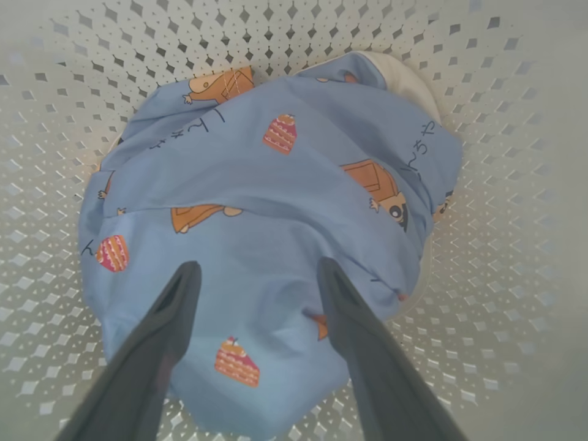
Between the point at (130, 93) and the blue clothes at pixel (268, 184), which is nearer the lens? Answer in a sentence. In the comparison between the blue clothes at pixel (268, 184) and the point at (130, 93), the closer to the camera is the blue clothes at pixel (268, 184).
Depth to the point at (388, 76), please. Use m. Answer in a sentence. Looking through the camera, the point at (388, 76) is about 0.184 m away.
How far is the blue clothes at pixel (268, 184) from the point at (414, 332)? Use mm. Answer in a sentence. As the crow flies, the blue clothes at pixel (268, 184) to the point at (414, 332) is 140 mm.
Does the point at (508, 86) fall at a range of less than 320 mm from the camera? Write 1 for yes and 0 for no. 1
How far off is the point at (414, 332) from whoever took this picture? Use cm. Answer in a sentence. Measured from the camera, the point at (414, 332) is 20.3 cm away.
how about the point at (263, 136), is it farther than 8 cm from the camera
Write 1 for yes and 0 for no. 1
